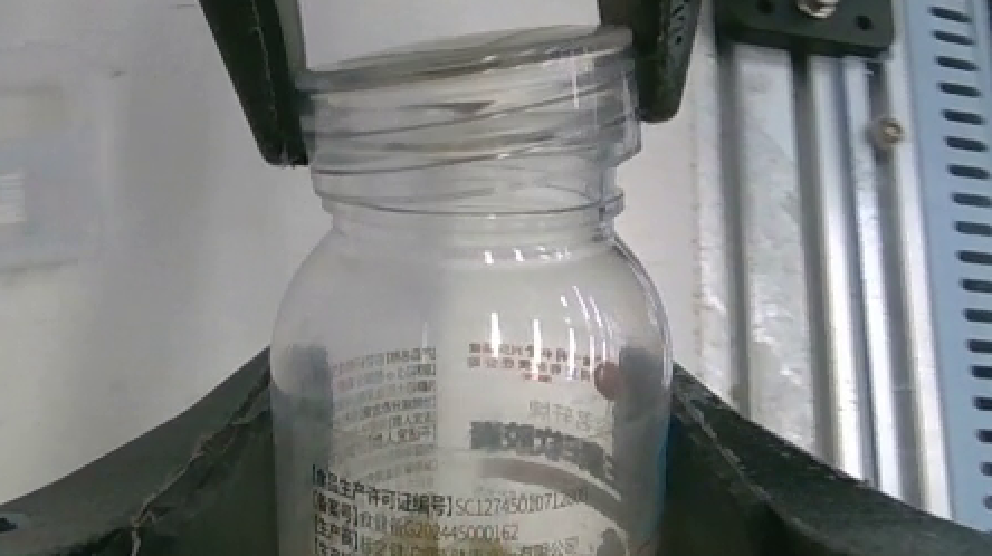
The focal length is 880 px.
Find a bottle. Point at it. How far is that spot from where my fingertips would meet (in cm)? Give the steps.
Where the fingertips would meet: pixel (472, 365), depth ~ 14.9 cm
Bottle: pixel (474, 344), depth ~ 9.2 cm
Ahead = object depth - fingertip depth = 9.2 - 14.9 = -5.7 cm
Right of the fingertips ~ 0.0 cm
Down from the fingertips ~ -0.9 cm
Distance = sqrt(ahead**2 + right**2 + down**2) = sqrt((-5.7)**2 + 0.0**2 + (-0.9)**2) = 5.8 cm
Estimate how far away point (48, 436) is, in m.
0.230
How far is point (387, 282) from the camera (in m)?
0.095
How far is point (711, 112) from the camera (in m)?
0.303
